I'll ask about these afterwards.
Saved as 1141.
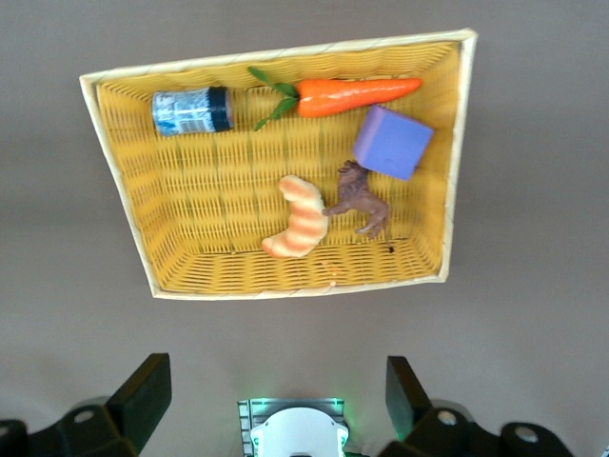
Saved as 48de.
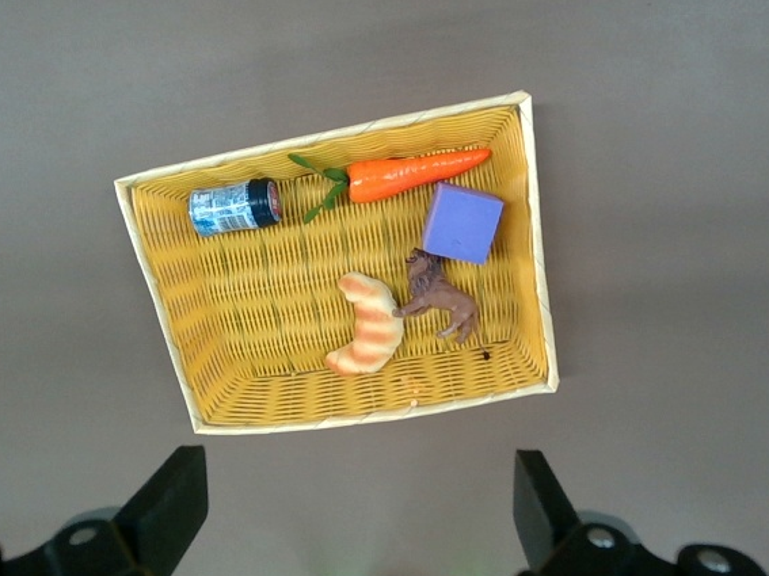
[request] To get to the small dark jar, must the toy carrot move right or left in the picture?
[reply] left
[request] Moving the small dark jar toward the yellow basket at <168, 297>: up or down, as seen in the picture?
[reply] down
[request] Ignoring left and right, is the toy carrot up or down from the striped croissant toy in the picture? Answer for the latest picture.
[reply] up
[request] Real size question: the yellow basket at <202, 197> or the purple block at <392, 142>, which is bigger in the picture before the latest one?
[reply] yellow basket
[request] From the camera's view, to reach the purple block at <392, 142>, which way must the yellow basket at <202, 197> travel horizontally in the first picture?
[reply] right
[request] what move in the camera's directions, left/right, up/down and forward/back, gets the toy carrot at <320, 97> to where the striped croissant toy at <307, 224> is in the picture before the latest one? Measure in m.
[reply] left: 0.013, then down: 0.136, then forward: 0.069
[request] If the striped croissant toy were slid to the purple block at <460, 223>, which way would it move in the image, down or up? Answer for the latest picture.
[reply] up
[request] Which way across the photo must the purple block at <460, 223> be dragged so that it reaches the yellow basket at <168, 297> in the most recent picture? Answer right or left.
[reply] left
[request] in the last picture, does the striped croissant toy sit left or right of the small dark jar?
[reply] right
